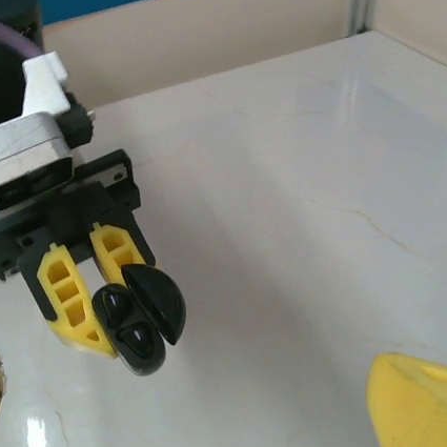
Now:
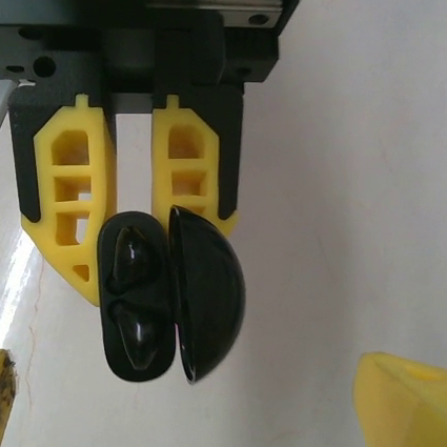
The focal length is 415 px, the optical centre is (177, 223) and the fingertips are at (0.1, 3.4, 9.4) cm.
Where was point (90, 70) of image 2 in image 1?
[50, 233]
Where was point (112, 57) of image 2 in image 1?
[57, 224]
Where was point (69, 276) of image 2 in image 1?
[87, 342]
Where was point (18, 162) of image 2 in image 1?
[33, 291]
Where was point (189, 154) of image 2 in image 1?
[117, 246]
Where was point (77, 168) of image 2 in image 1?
[65, 280]
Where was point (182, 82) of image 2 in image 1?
[96, 215]
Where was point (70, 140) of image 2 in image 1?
[55, 269]
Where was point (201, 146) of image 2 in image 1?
[121, 239]
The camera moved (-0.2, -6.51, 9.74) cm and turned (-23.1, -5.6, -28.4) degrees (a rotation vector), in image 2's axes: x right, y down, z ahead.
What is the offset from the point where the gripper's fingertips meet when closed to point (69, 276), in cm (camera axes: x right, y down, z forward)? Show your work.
Match in image 1: (87, 342)
Lens distortion: small
Without the rotation = (87, 342) rotated by (23.1, 5.6, 28.4) degrees = (125, 132)
Parallax in y = 132 − 276 = -144 px
Pixels from centre = 132 − 223 = -91 px
Depth = (focal length × move down − pixels from centre × move ahead) / parallax = (415 × (-6.51) − (-91) × 9.74) / (-144) = (-2701.65 − (-886.34)) / (-144) = -1815.31 / (-144) = 12.6 cm
Right of the camera = (x − centre x) × depth / focal length = (69 − 177) × 12.6 / 415 = -3.3 cm
Down from the camera = (y − centre y) × depth / focal length = (276 − 223) × 12.6 / 415 = 1.6 cm
Offset = (right, down, depth) − fingertips = (-3.3, 1.6, 12.6) − (0.1, 3.4, 9.4) = (-3.4, -1.8, 3.2) cm
Between the fingers? no
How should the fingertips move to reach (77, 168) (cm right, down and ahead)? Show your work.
Match in image 1: (65, 280)
Lens distortion: small
Without the rotation = (65, 280) rotated by (23.1, 5.6, 28.4) degrees = (130, 64)
Parallax in y = 64 − 168 = -104 px
Pixels from centre = 64 − 223 = -159 px
Depth = (focal length × move down − pixels from centre × move ahead) / parallax = (415 × (-6.51) − (-159) × 9.74) / (-104) = (-2701.65 − (-1548.66)) / (-104) = -1152.99 / (-104) = 11.1 cm
Right of the camera = (x − centre x) × depth / focal length = (77 − 177) × 11.1 / 415 = -2.7 cm
Down from the camera = (y − centre y) × depth / focal length = (168 − 223) × 11.1 / 415 = -1.5 cm
Offset = (right, down, depth) − fingertips = (-2.7, -1.5, 11.1) − (0.1, 3.4, 9.4) = (-2.8, -4.9, 1.7) cm
Between the fingers? no
